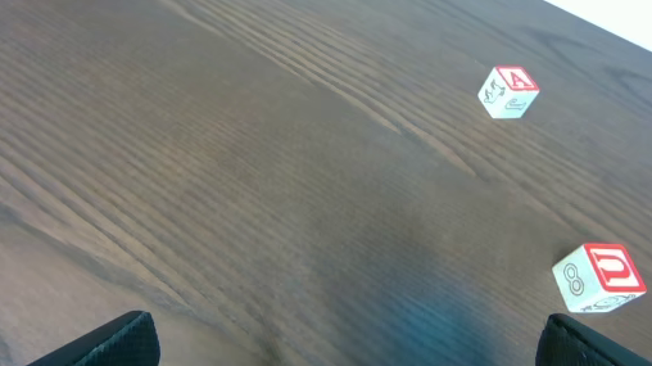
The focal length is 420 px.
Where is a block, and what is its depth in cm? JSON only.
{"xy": [596, 275], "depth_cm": 23.1}
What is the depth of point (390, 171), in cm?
28.0
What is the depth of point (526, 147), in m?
0.329
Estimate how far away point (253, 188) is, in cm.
24.7
